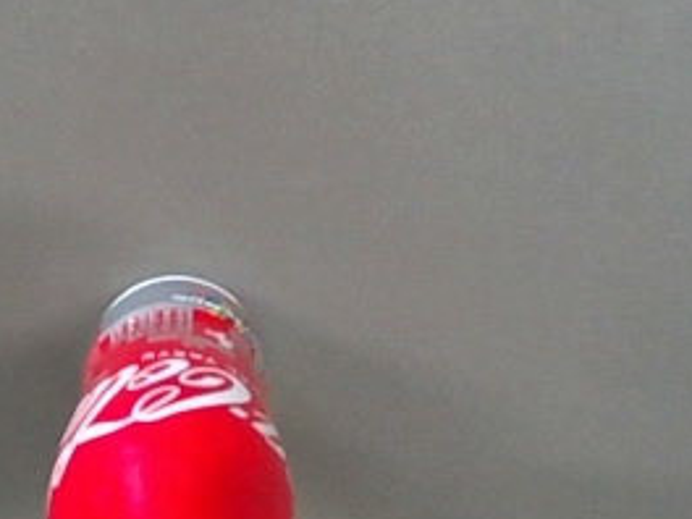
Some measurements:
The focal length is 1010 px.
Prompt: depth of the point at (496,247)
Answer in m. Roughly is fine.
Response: That's 0.31 m.

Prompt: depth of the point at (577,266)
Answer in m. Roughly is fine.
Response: That's 0.32 m.

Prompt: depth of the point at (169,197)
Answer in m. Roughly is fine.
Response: That's 0.29 m.

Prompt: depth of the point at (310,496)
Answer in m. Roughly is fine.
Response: That's 0.32 m.

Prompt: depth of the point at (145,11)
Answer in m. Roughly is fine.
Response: That's 0.28 m.

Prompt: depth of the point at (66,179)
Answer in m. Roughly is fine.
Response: That's 0.29 m.

